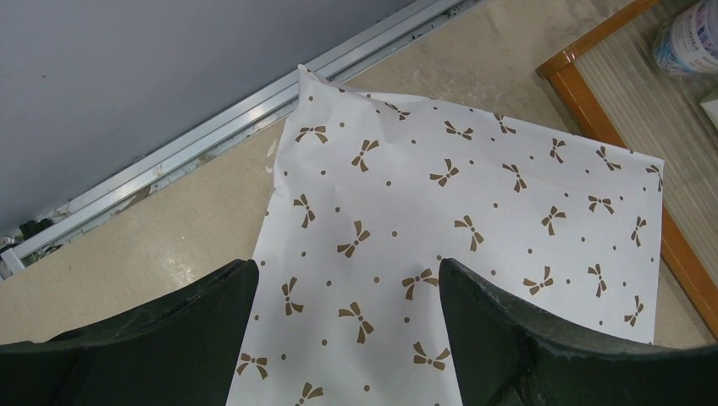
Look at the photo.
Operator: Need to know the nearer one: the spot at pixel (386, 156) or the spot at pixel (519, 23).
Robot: Closer: the spot at pixel (386, 156)
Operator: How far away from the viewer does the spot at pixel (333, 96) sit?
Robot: The camera is 22.0 cm from the spot at pixel (333, 96).
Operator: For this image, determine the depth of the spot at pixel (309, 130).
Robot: Close to 21.9 cm.
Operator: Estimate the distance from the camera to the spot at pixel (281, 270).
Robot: 20.4 cm, roughly.
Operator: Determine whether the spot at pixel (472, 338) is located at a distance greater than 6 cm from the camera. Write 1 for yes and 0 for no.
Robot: 1
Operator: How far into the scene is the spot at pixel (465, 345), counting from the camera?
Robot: About 11.2 cm.
